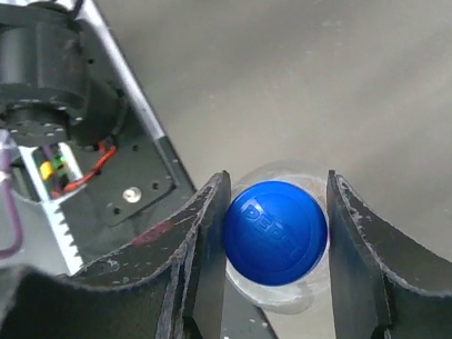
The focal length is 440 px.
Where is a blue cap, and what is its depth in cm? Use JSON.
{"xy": [275, 222], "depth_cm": 12.1}
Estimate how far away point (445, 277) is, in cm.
6.8
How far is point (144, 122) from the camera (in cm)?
39.9
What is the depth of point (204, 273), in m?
0.09
